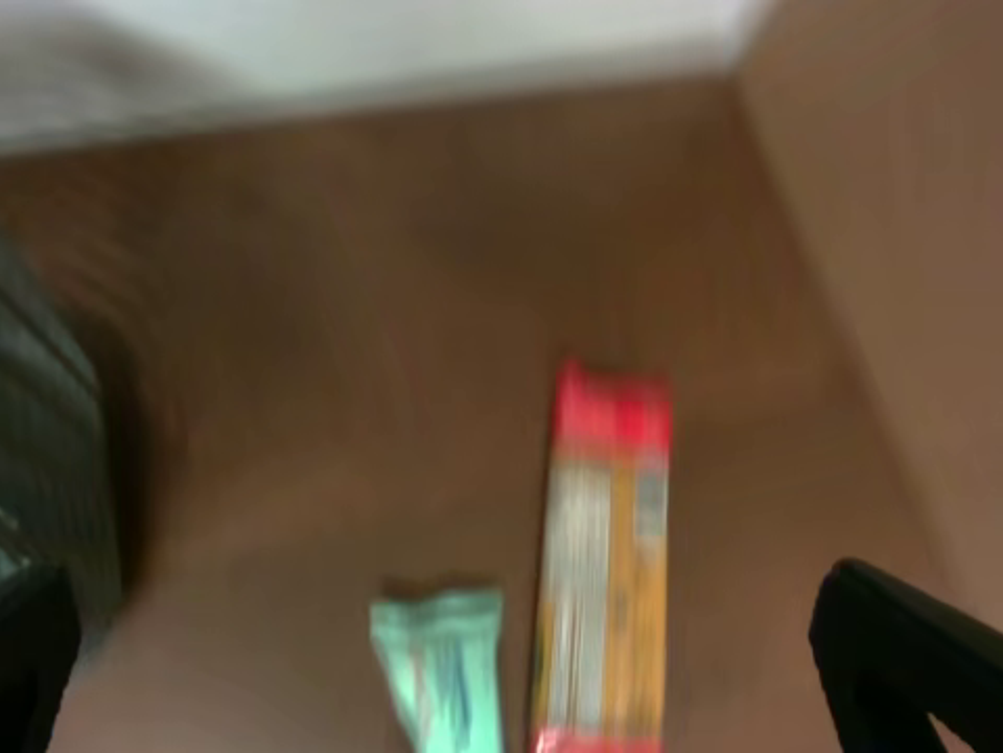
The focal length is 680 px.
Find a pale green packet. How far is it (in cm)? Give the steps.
Pixel: (435, 636)
Edges: (385, 671), (496, 671)
Size in the image = 496 - 385 = 111 px
Actual size ~ 6.9 cm
Depth = focal length * actual size / size in the image = 680 * 6.9 / 111 = 42.3 cm
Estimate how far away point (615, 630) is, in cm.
43.9
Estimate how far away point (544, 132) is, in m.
0.593
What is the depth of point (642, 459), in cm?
47.8
